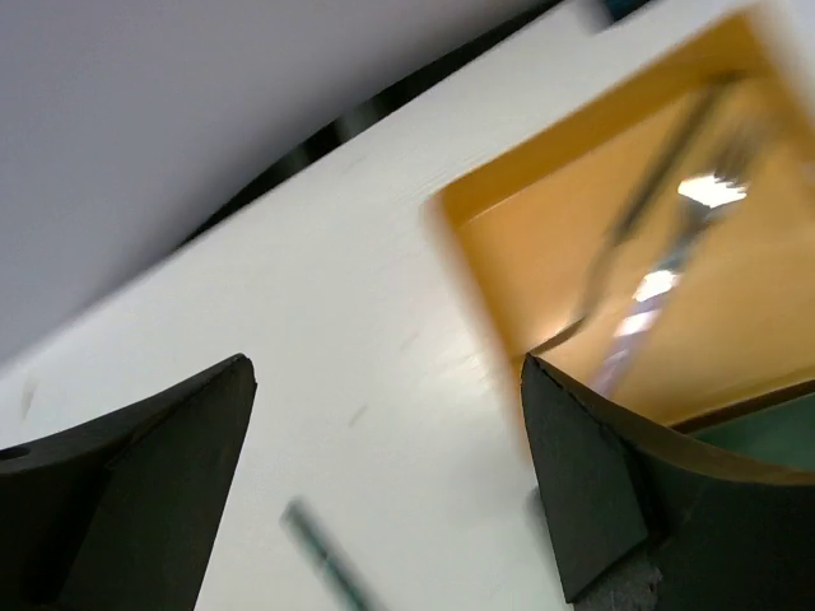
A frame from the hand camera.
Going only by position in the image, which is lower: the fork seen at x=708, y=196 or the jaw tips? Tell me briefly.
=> In the image, the jaw tips appear lower than the fork seen at x=708, y=196.
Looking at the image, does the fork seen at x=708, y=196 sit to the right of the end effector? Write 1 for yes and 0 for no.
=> 1
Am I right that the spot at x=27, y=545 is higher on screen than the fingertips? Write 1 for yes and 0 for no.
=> 0.
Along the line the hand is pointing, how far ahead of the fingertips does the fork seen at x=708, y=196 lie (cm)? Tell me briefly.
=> 15.4 cm in the pointing direction.
